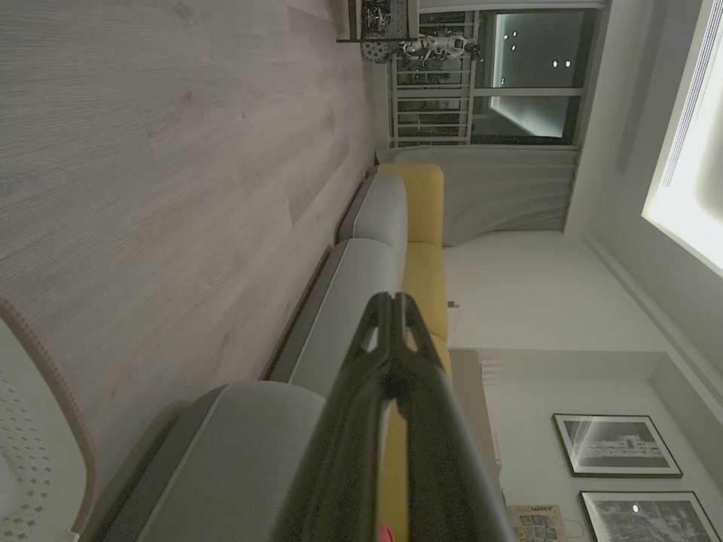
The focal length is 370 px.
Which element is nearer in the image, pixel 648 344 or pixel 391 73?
pixel 648 344

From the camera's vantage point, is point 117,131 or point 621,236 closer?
point 117,131

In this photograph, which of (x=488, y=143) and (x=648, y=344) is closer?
(x=648, y=344)

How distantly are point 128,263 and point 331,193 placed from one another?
1.456m

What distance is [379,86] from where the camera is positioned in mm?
3537

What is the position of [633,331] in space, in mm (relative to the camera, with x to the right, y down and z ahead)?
(2011, 456, 2527)

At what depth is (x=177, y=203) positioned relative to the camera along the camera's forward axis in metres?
0.782

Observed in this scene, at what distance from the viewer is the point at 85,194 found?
573mm

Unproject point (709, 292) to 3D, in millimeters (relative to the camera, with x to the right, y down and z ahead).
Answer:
(2438, 158, 2293)

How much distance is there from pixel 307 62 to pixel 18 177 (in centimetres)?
135.4

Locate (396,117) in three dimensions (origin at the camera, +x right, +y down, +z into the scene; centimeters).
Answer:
(36.2, -161.1, 379.2)

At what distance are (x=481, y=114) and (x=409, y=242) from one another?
170.9 centimetres

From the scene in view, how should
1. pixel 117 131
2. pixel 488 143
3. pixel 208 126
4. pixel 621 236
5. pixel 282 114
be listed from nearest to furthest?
pixel 117 131, pixel 208 126, pixel 282 114, pixel 621 236, pixel 488 143

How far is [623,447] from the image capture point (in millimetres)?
2065

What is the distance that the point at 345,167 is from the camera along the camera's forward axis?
7.649 ft

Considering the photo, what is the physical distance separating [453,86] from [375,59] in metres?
1.068

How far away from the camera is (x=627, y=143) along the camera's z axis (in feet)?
10.667

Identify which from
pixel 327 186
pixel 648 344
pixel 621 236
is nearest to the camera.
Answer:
pixel 327 186

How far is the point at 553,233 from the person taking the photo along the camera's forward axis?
13.059ft

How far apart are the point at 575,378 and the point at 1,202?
296.4cm

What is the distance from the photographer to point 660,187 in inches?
105.99

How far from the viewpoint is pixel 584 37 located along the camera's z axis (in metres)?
3.235

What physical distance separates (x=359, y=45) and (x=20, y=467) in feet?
9.853
